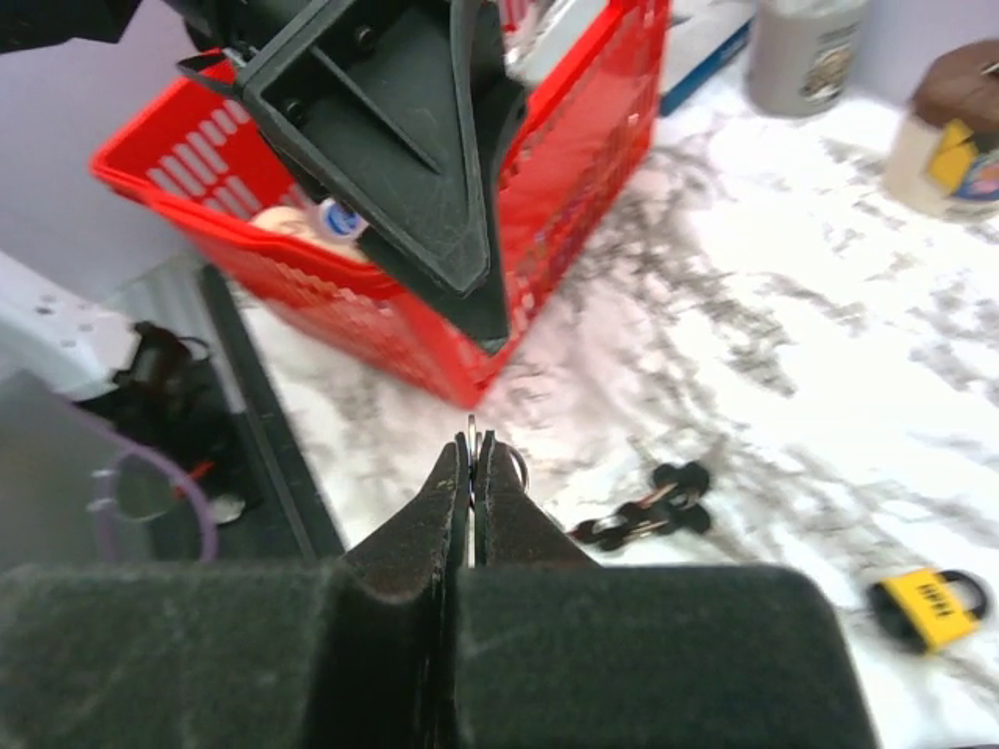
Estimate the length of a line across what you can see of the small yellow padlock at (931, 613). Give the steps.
Physical span ≈ 5.0 cm
Opposite edges: (920, 568), (941, 650)
Span in pixels = √((941 − 920)² + (650 − 568)²) = 85 px
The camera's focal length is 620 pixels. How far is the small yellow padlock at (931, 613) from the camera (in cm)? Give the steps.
Distance from the camera = focal length × physical span / span in pixels = 620 × 5.0 / 85 = 36.5 cm
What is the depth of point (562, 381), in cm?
56.1
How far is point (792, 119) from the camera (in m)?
0.675
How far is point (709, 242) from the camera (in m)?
0.610
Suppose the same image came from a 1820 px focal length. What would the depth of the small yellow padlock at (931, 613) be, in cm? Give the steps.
Distance from the camera = focal length × physical span / span in pixels = 1820 × 5.0 / 85 = 107.1 cm
